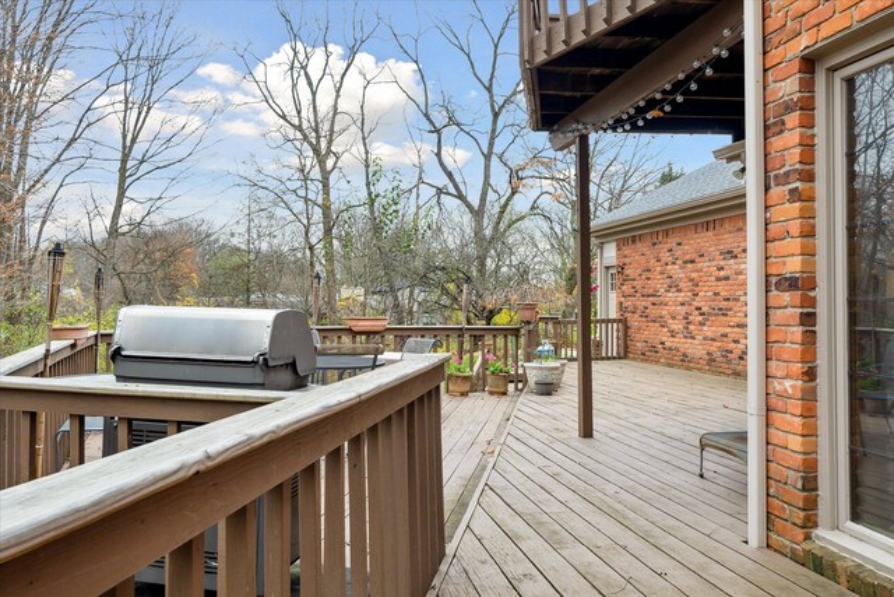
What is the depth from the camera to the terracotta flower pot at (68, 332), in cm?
453.9
